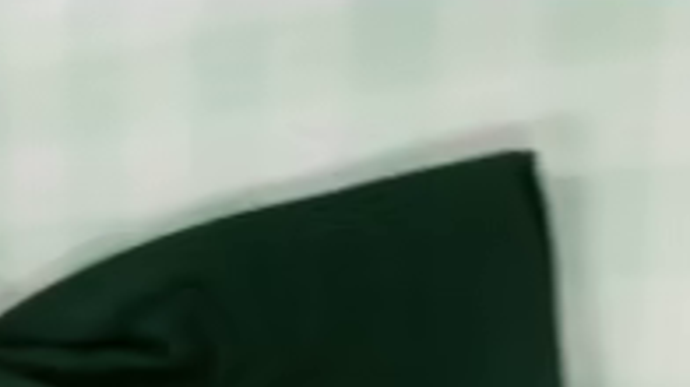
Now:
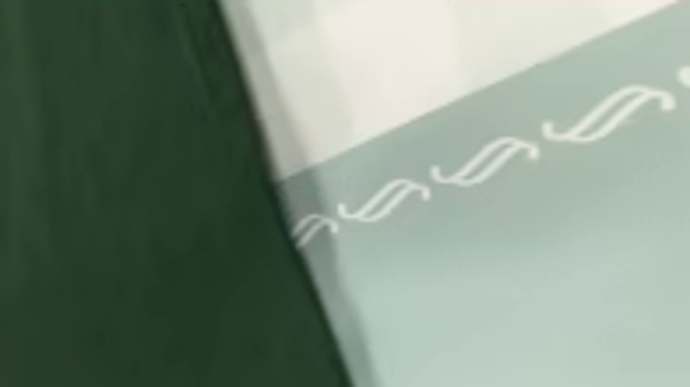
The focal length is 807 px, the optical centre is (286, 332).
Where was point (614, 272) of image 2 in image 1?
out of view
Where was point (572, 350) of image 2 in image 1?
out of view
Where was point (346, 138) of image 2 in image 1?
out of view
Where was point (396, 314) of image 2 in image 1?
out of view
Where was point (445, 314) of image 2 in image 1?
out of view
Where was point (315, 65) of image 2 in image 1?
out of view
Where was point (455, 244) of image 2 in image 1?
out of view
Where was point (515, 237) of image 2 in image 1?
out of view
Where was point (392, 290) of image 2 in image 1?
out of view
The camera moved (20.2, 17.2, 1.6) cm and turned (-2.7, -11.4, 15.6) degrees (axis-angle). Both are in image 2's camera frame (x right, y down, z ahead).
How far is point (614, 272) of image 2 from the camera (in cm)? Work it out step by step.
Same point in image 1: out of view, so can't triangulate
Depth ≈ 22.5 cm
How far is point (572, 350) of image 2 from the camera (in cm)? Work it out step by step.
Same point in image 1: out of view, so can't triangulate
Depth ≈ 23.9 cm
